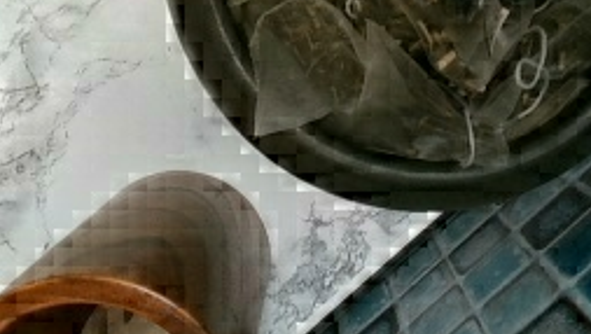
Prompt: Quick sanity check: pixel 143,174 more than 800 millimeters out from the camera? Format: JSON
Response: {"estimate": false}

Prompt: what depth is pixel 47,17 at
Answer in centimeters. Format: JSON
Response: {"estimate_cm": 34.6}

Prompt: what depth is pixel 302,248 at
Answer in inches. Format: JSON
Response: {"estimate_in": 14.4}

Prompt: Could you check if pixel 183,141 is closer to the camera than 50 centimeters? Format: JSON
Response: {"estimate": true}

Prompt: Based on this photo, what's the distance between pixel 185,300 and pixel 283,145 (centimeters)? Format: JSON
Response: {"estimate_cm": 5.7}

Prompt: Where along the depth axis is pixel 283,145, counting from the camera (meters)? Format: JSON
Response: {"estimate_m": 0.203}

